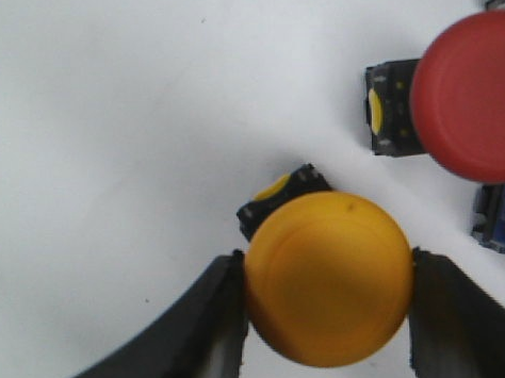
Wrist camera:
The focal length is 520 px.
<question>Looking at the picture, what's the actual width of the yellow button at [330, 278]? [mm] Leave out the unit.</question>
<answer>37</answer>
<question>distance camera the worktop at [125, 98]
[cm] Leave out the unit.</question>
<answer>17.9</answer>
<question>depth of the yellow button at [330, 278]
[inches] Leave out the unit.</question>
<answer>4.5</answer>
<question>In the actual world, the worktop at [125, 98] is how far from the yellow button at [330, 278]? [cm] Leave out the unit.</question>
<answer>10.7</answer>
